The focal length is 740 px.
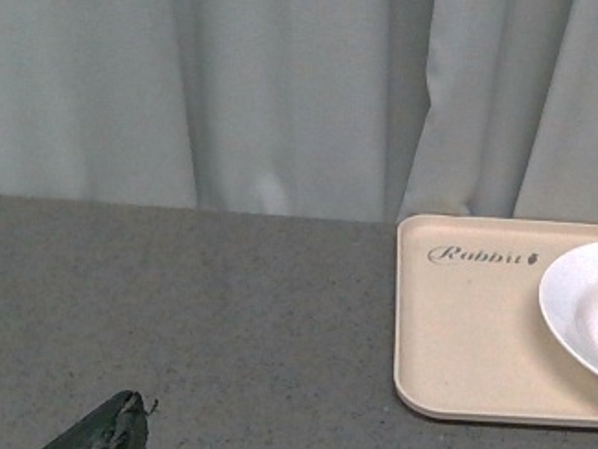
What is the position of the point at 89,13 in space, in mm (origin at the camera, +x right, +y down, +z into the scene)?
(-173, -175, 650)

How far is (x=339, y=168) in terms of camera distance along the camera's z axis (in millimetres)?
684

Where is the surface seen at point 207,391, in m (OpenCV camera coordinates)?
(-0.062, 0.114, 0.501)

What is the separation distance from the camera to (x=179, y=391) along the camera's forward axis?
500 mm

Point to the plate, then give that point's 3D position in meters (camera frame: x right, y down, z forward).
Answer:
(589, 319), at (0.230, 0.074, 0.556)

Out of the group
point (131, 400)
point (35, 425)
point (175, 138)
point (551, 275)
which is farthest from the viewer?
point (175, 138)

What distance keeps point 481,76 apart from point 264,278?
9.80 inches

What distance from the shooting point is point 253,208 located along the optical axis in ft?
2.379

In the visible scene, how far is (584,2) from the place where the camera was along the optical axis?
22.40 inches

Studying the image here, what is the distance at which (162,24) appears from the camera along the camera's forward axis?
2.126 ft

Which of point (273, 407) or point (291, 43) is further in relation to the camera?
point (291, 43)

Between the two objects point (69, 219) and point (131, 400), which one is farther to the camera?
point (69, 219)

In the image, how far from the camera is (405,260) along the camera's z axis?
0.645 m

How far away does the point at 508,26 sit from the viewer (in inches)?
23.91

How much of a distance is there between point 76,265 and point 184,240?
96 millimetres

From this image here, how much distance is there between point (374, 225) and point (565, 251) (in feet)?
0.595

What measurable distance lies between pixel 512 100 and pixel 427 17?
104mm

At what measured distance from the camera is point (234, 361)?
527 millimetres
